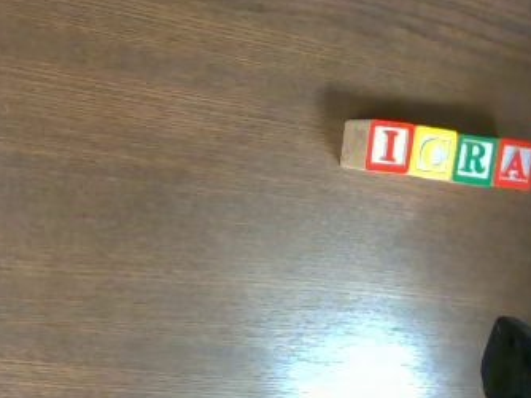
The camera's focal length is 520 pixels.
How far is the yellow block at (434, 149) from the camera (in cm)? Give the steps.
Physical span ≈ 2.9 cm
Edges: (430, 177), (437, 130)
Span in the image = √((437 − 430)² + (177 − 130)²) = 48 px
Distance from the camera = focal length × physical span ÷ span in the image = 520 × 2.9 ÷ 48 = 31.4 cm
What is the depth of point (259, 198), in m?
0.32
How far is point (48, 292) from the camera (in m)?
0.30
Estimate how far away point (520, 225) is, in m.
0.37
